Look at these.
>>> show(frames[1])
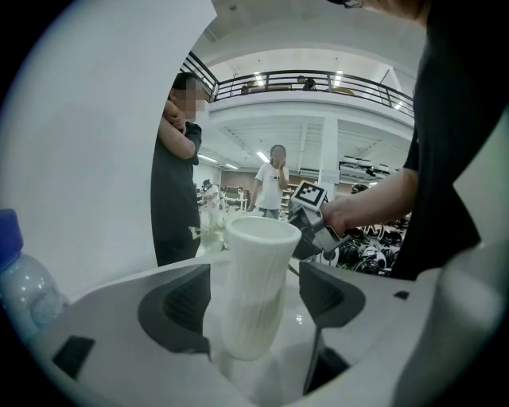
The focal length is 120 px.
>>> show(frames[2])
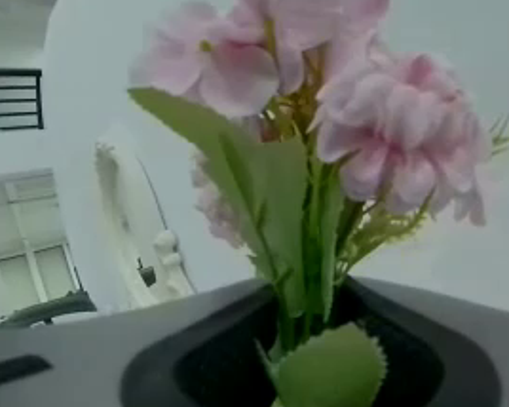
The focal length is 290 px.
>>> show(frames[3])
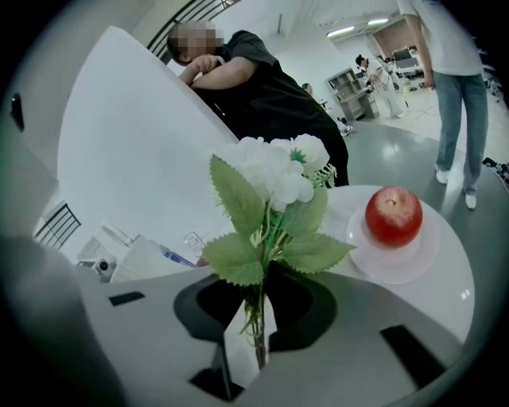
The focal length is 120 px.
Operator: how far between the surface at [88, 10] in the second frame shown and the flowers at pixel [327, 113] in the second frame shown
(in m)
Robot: Estimated: 1.669m.
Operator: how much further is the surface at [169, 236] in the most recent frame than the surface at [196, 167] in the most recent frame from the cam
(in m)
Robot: 0.208m behind.
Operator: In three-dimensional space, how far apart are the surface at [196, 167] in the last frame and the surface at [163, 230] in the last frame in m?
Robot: Roughly 0.469m in a straight line.
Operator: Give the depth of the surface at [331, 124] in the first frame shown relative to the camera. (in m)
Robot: That's 1.742m.
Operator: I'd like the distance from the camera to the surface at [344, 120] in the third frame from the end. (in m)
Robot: 1.703m, roughly.
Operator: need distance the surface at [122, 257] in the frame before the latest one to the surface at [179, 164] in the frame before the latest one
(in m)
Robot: About 0.670m.
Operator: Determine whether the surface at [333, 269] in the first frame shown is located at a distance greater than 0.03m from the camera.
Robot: Yes
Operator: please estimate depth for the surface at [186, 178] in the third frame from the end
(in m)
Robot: It's about 0.521m away.
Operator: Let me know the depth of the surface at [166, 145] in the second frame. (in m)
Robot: Depth: 0.767m.
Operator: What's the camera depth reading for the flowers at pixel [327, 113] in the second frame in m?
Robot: Approximately 0.081m.
